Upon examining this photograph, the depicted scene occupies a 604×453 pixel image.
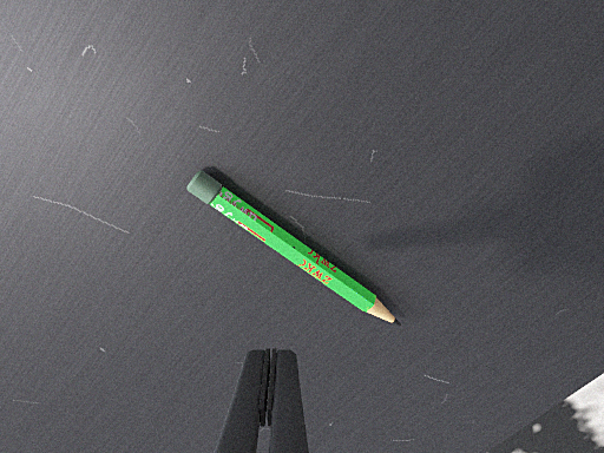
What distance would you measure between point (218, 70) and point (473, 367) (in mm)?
174

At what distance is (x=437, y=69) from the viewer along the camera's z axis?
0.15 meters

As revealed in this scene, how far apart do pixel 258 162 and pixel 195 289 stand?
65 millimetres

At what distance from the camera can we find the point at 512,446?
0.23m

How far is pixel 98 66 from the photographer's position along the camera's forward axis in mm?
153

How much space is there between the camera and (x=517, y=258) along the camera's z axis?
0.18m

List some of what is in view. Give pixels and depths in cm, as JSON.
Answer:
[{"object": "pencil", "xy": [286, 244], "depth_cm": 17.2}]

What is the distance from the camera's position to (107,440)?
9.21 inches

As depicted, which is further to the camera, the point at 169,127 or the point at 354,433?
the point at 354,433

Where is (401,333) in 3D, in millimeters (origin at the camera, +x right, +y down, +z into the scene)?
(46, 49, 202)

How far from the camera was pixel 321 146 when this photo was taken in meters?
0.16

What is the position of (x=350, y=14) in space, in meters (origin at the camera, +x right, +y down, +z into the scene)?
(0.016, -0.070, 0.145)

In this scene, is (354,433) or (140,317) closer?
(140,317)

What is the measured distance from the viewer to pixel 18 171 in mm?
170

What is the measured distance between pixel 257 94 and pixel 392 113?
0.05m

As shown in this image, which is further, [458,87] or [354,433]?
[354,433]

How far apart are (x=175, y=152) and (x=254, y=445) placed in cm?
10.8

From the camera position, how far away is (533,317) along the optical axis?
197 mm
